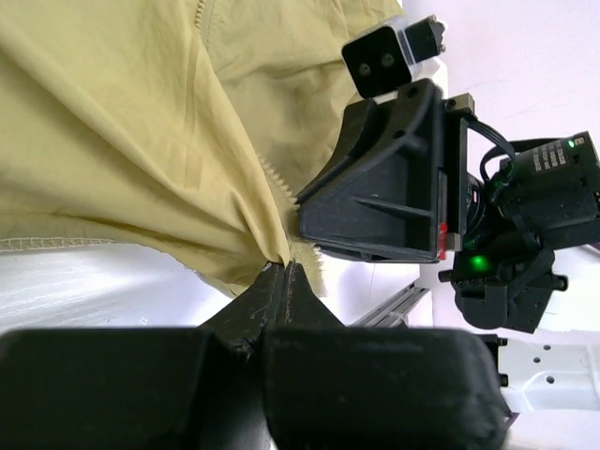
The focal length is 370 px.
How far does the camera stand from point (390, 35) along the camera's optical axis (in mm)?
233

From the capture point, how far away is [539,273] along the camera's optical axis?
10.24 inches

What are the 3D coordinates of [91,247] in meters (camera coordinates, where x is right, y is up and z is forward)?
(-0.097, -0.009, 0.170)

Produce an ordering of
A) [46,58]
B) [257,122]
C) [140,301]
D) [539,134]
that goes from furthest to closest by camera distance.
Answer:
[539,134], [257,122], [140,301], [46,58]

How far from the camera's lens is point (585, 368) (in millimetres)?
348

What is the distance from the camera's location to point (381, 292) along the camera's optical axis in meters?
0.511

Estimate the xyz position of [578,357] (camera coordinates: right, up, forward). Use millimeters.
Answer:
(274, -127, 358)

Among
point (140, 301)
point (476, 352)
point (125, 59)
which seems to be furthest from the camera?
point (140, 301)

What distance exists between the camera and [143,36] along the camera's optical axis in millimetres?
171

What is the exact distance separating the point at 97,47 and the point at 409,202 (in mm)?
168

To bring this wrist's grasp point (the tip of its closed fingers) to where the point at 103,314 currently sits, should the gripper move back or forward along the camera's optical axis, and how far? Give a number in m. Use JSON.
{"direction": "forward", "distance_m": 0.024}

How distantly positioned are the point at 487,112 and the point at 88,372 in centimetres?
76.4

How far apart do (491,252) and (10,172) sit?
0.946ft

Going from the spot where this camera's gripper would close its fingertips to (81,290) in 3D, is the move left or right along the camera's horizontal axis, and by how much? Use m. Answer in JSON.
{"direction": "left", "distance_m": 0.093}

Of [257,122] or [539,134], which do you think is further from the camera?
[539,134]

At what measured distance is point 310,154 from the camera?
0.324 m

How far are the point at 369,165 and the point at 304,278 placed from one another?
3.27 inches

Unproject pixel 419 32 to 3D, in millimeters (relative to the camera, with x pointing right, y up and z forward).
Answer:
(76, 124, 232)

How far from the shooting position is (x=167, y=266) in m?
0.207

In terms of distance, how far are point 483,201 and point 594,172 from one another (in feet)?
0.206

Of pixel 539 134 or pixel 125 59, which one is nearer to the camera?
pixel 125 59

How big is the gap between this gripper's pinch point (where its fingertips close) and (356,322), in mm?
309

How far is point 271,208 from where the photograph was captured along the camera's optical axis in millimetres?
140

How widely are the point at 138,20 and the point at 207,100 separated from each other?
4.7 cm

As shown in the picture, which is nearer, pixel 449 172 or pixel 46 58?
pixel 46 58

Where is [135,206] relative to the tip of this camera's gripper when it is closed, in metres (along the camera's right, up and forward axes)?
(-0.062, 0.025, 0.002)

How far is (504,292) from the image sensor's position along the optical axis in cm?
26.0
